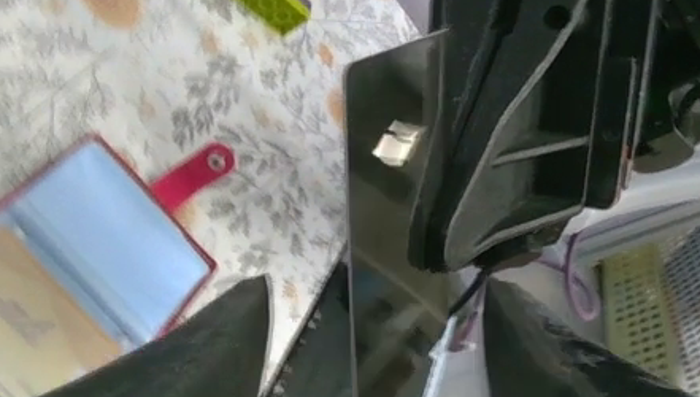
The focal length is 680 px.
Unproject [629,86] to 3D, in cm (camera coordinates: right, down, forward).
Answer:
(8.9, -3.6, 21.3)

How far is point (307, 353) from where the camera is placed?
0.45 m

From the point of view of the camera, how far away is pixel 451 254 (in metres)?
0.17

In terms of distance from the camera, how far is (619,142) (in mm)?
216

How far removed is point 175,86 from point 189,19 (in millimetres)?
63

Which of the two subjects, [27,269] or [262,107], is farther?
[262,107]

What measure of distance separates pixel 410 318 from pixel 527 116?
0.08 meters

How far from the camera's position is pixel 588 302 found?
0.88 metres

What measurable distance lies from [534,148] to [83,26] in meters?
0.31

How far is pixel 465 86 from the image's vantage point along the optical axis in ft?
0.62

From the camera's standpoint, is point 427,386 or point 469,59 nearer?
point 469,59

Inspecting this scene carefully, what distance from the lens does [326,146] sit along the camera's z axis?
0.56 meters

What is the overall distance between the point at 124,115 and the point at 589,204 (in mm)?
287

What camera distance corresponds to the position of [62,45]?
39.6cm

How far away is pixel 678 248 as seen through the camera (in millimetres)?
872

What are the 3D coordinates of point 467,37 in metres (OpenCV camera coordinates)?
(0.035, -0.047, 0.199)

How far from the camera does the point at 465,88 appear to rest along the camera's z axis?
19.0 centimetres

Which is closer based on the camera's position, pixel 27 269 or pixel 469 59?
pixel 469 59

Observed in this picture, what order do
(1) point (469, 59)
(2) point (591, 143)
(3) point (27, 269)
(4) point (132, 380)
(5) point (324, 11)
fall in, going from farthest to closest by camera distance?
(5) point (324, 11)
(3) point (27, 269)
(2) point (591, 143)
(1) point (469, 59)
(4) point (132, 380)

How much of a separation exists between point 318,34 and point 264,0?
8.1 cm

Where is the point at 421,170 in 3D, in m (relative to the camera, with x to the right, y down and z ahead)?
(0.017, -0.007, 0.163)

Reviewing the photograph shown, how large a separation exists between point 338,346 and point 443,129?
0.32m

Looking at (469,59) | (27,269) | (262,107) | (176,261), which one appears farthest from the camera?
(262,107)
